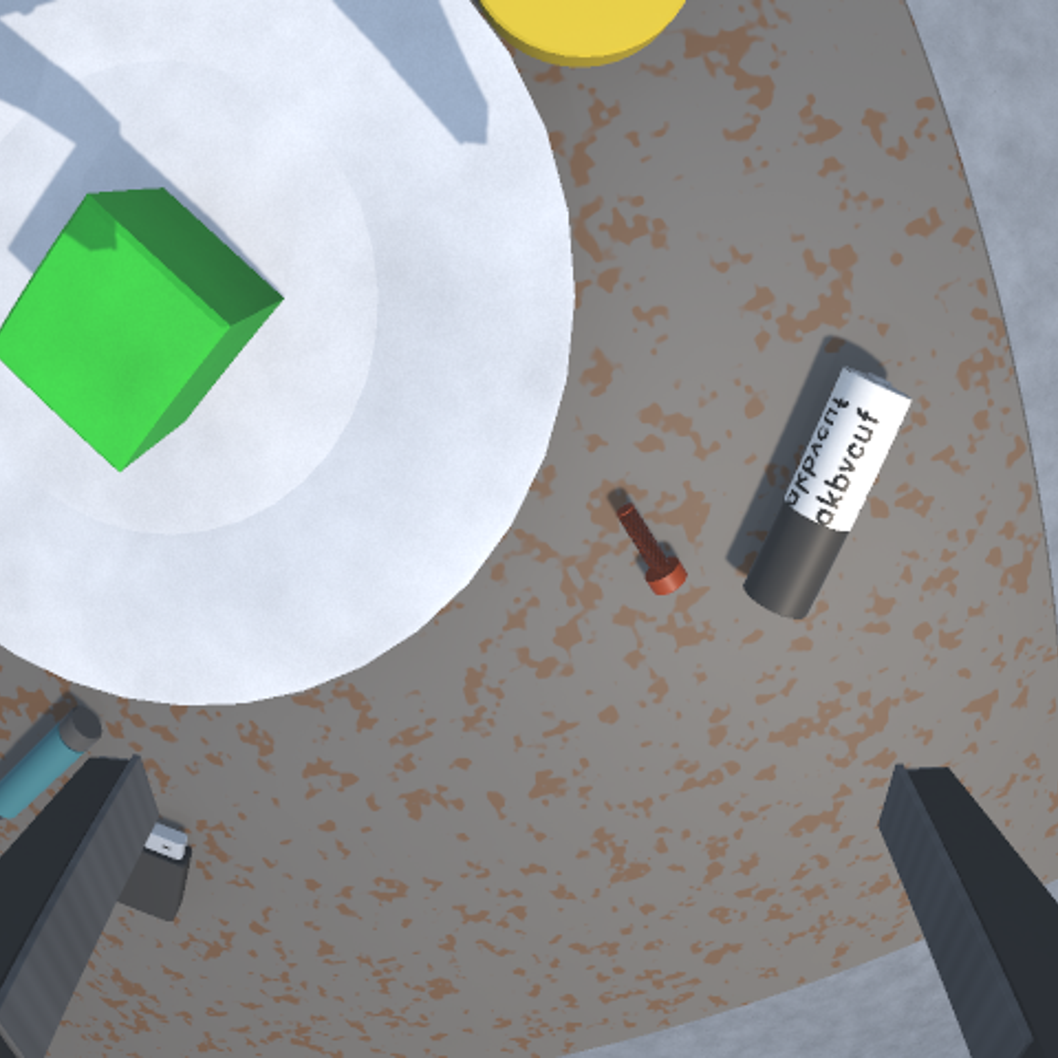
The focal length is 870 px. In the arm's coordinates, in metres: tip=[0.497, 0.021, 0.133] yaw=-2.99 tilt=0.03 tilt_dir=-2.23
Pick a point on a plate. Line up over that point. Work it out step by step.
Plate: at (309, 422)
Spot straight below the gripper: (523, 422)
Offset right in the image ≈ -0.059 m
Offset up in the image ≈ -0.003 m
Image right, in the arm's axes = (cos(yaw), sin(yaw)) = (cos(-2.99), sin(-2.99)) = (-0.989, -0.151)
Image up, in the arm's axes = (-sin(yaw), cos(yaw)) = (0.151, -0.989)
Move = offset right × image right + offset up × image up = -0.059 × (-0.989, -0.151) + (-0.003) × (0.151, -0.989) = (0.058, 0.012) m
Goal = tip + move = (0.497, 0.021) + (0.058, 0.012) = (0.555, 0.033) m
Distance to move = √(0.058² + 0.012²) = 0.059 m
Already lined up (within 0.02 m)? 0.059 ≥ 0.02, so no
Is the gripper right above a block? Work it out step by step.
Block: at (131, 320)
Spot straight below the gripper: (523, 422)
Offset right in the image ≈ -0.087 m
Offset up in the image ≈ 0.035 m
Image right, in the arm's axes = (cos(yaw), sin(yaw)) = (cos(-2.99), sin(-2.99)) = (-0.989, -0.151)
Image up, in the arm's axes = (-sin(yaw), cos(yaw)) = (0.151, -0.989)
Move = offset right × image right + offset up × image up = -0.087 × (-0.989, -0.151) + 0.035 × (0.151, -0.989) = (0.091, -0.021) m
Goal = tip + move = (0.497, 0.021) + (0.091, -0.021) = (0.588, 0.000) m
Distance to move = √(0.091² + (-0.021)²) = 0.093 m
Lined up (within 0.02 m)? 0.093 ≥ 0.02, so no
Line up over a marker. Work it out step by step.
Marker: at (42, 763)
Spot straight below the gripper: (523, 422)
Offset right in the image ≈ -0.173 m
Offset up in the image ≈ -0.120 m
Image right, in the arm's axes = (cos(yaw), sin(yaw)) = (cos(-2.99), sin(-2.99)) = (-0.989, -0.151)
Image up, in the arm's axes = (-sin(yaw), cos(yaw)) = (0.151, -0.989)
Move = offset right × image right + offset up × image up = -0.173 × (-0.989, -0.151) + (-0.120) × (0.151, -0.989) = (0.153, 0.145) m
Goal = tip + move = (0.497, 0.021) + (0.153, 0.145) = (0.650, 0.166) m
Distance to move = √(0.153² + 0.145²) = 0.211 m
Already lined up (within 0.02 m)? 0.211 ≥ 0.02, so no
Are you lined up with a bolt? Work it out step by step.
Bolt: at (653, 556)
Spot straight below the gripper: (523, 422)
Offset right in the image ≈ 0.036 m
Offset up in the image ≈ -0.042 m
Image right, in the arm's axes = (cos(yaw), sin(yaw)) = (cos(-2.99), sin(-2.99)) = (-0.989, -0.151)
Image up, in the arm's axes = (-sin(yaw), cos(yaw)) = (0.151, -0.989)
Move = offset right × image right + offset up × image up = 0.036 × (-0.989, -0.151) + (-0.042) × (0.151, -0.989) = (-0.042, 0.036) m
Goal = tip + move = (0.497, 0.021) + (-0.042, 0.036) = (0.455, 0.057) m
Distance to move = √((-0.042)² + 0.036²) = 0.055 m
Lined up (within 0.02 m)? 0.055 ≥ 0.02, so no
